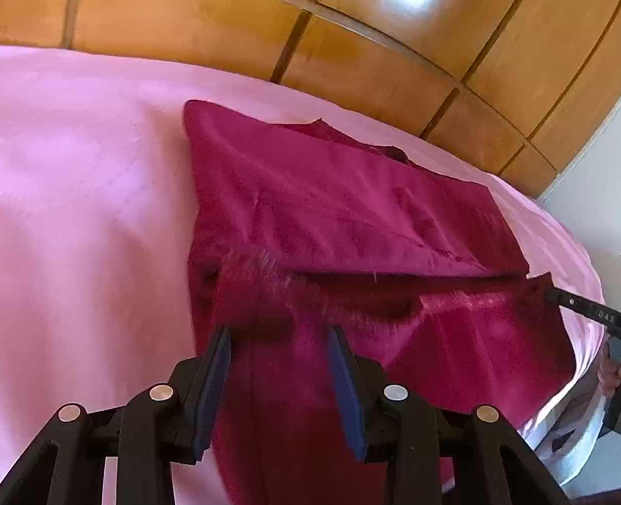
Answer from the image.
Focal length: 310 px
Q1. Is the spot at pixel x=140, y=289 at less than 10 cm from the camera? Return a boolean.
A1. false

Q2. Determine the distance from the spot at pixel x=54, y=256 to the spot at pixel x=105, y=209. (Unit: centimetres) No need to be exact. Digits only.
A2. 5

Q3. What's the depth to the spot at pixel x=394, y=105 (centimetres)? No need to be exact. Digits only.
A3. 57

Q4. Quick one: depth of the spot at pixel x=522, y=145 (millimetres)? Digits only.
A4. 742

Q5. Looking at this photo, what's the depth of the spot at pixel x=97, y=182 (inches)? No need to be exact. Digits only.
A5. 8

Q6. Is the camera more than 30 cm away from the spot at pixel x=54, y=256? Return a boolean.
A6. false

